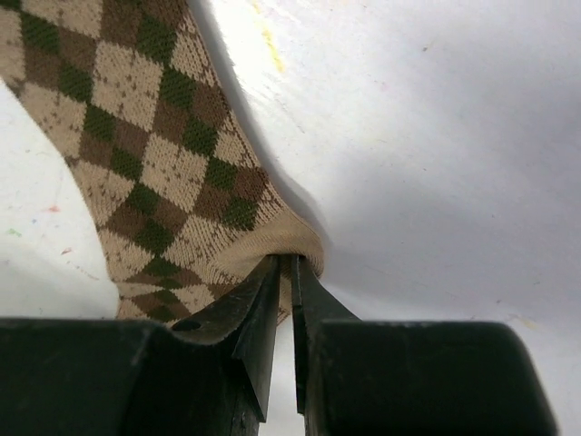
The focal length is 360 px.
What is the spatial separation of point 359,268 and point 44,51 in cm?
14.2

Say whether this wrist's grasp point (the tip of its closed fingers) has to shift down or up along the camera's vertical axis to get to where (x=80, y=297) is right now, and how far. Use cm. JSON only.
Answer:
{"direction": "down", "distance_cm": 3.0}

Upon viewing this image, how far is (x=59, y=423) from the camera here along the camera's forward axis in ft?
0.096

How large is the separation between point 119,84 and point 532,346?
137 mm

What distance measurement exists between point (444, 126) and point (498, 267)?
2.43 inches

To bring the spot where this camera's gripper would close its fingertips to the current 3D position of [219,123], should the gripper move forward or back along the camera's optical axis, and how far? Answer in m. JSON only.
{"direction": "back", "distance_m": 0.027}

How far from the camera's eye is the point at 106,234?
16.2 cm

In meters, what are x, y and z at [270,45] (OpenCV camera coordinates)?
(-0.008, -0.054, 0.112)

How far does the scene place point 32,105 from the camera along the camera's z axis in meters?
0.138

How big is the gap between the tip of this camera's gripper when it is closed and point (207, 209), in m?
0.038

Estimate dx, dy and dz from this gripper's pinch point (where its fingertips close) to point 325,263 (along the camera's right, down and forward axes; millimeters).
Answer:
(17, 2, 5)

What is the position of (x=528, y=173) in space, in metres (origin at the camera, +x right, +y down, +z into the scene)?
(0.075, -0.014, 0.115)

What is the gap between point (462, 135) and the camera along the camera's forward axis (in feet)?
0.372

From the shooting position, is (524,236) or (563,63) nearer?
(563,63)

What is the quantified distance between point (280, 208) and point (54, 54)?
96mm

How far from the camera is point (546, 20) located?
0.093m

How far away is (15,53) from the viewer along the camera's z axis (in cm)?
12.7

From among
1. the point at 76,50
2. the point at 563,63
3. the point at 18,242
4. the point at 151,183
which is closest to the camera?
the point at 563,63

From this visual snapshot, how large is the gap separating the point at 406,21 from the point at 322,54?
26 mm

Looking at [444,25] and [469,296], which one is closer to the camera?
[444,25]

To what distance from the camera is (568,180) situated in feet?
0.373

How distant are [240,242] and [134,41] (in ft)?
0.259

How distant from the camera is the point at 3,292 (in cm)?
22.6

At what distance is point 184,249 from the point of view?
15.3 cm

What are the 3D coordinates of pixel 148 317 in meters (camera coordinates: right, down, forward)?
(-0.081, 0.055, 0.192)

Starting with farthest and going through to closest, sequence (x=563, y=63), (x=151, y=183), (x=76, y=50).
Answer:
(x=151, y=183) → (x=76, y=50) → (x=563, y=63)

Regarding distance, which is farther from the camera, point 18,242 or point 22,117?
point 18,242
